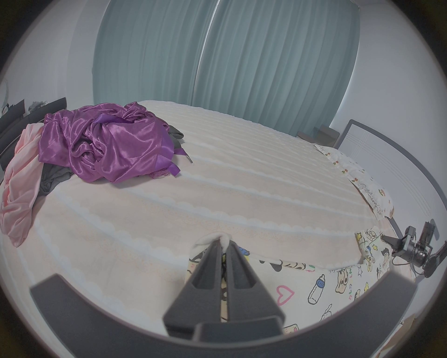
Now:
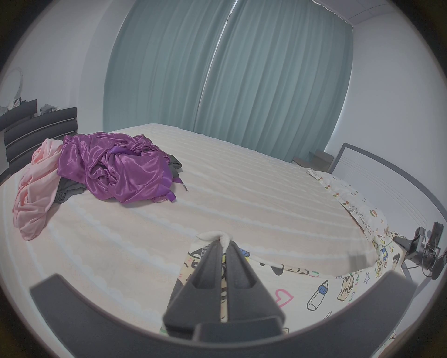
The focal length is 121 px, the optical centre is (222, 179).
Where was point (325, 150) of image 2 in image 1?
[331, 126]
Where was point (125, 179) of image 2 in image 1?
[114, 152]
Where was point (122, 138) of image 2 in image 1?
[111, 107]
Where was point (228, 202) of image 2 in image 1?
[241, 174]
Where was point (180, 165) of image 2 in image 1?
[181, 135]
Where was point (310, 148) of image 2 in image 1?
[315, 123]
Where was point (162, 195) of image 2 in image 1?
[162, 169]
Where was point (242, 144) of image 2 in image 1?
[244, 117]
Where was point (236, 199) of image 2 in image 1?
[249, 171]
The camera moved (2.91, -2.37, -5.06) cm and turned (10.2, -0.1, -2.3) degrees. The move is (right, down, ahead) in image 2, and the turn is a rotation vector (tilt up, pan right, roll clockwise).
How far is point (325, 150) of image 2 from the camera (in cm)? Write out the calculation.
Match in image 1: (331, 126)
Lens distortion: too large to triangulate
Depth by eye ≈ 124.0 cm
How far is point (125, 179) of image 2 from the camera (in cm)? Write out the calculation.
Match in image 1: (114, 152)
Lens distortion: too large to triangulate
Depth by eye ≈ 20.8 cm
